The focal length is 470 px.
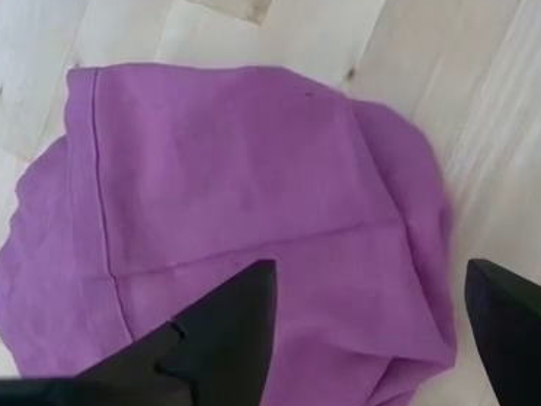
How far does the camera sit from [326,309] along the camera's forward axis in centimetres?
16.2

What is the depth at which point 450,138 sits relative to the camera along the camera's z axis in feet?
0.554

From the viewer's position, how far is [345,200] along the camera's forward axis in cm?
15.8

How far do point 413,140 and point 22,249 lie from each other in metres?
0.170

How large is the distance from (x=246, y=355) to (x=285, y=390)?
97 millimetres

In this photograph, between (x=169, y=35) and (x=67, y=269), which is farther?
(x=169, y=35)

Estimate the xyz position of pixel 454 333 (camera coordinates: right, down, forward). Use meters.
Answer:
(0.063, 0.045, 0.155)

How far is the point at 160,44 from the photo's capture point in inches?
8.81

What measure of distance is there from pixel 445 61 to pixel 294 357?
122 mm

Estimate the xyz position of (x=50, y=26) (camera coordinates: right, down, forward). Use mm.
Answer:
(-109, -89, 252)

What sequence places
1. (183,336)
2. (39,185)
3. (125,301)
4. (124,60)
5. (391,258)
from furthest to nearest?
1. (124,60)
2. (39,185)
3. (125,301)
4. (391,258)
5. (183,336)

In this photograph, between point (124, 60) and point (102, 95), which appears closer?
point (102, 95)

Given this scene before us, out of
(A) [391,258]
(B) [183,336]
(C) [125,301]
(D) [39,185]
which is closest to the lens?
(B) [183,336]

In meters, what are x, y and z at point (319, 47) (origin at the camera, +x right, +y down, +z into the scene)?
(0.020, -0.064, 0.191)

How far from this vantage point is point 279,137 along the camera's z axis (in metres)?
0.161

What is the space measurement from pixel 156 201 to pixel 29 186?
66 millimetres

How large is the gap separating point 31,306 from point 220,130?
0.116 metres

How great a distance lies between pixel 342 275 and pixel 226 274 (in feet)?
0.143

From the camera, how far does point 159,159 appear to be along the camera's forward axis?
17.9 centimetres

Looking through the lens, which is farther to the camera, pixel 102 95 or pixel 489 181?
pixel 102 95

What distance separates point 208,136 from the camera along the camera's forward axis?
0.168 m

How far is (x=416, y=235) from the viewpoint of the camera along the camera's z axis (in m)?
0.155

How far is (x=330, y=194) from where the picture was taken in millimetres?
159
